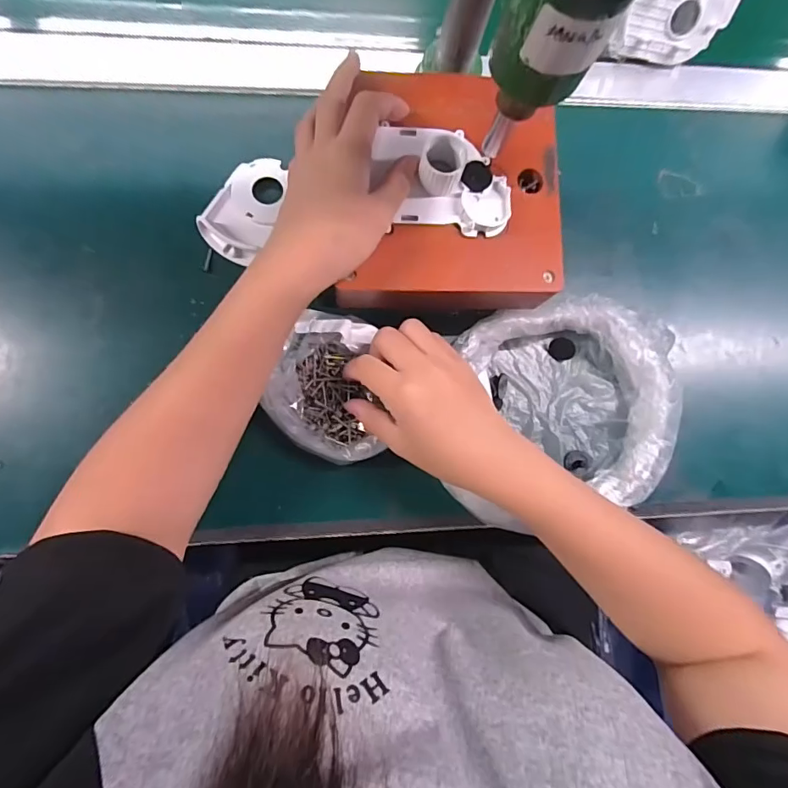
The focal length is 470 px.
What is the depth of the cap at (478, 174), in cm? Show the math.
Opposite edges: (476, 160), (476, 193)
True span: about 2.1 cm
Apparent span = 193 - 160 = 33 px
Distance from the camera = focal length * true span / apparent span = 470 * 2.1 / 33 = 29.9 cm
